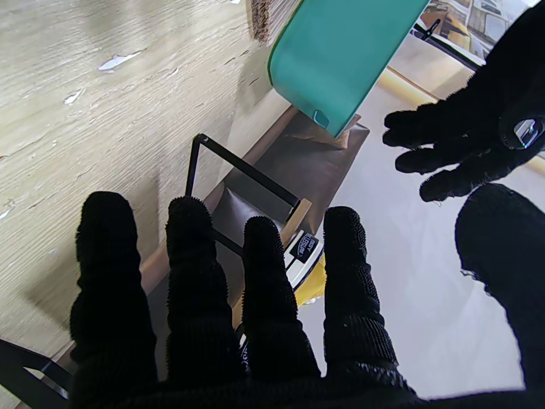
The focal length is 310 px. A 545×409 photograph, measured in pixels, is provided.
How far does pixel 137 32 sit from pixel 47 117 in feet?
0.256

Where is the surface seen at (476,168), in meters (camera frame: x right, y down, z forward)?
(0.154, -0.027, 0.239)

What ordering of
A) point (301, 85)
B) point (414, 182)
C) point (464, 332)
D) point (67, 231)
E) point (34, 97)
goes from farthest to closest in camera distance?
point (414, 182), point (464, 332), point (301, 85), point (67, 231), point (34, 97)

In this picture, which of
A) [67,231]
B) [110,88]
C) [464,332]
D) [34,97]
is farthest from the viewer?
[464,332]

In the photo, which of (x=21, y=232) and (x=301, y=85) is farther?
(x=301, y=85)

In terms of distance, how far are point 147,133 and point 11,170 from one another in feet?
0.400

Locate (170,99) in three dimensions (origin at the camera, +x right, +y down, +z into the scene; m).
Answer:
(-0.094, -0.097, 0.283)

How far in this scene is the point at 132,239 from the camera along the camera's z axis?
0.086 metres

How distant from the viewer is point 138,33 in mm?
198

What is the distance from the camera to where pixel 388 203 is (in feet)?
2.333

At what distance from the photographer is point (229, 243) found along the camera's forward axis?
21.59 inches

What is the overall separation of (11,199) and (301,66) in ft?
1.201

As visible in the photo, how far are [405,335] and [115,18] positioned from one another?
2.014ft

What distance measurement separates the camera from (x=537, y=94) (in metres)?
0.175

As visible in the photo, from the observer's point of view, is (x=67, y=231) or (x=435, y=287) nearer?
(x=67, y=231)

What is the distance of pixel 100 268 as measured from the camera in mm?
78

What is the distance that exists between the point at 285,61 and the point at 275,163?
0.271 metres

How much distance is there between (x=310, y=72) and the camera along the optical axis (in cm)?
42.3

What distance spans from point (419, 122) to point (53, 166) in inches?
11.28

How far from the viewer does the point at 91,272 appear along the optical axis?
3.04 inches

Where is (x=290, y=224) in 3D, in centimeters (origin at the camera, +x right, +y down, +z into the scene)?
(2.2, 2.4, 36.7)

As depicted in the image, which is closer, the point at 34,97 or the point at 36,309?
the point at 34,97

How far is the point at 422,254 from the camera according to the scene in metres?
0.668
